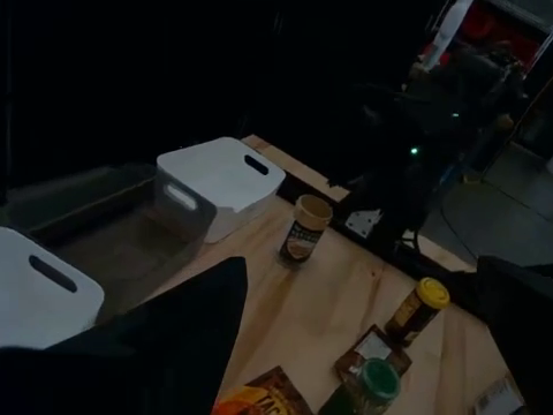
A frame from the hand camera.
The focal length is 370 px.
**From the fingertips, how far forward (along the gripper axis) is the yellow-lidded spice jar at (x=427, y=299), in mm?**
Around 356 mm.

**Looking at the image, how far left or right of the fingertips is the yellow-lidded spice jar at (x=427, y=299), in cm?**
Right: 12.4 cm.

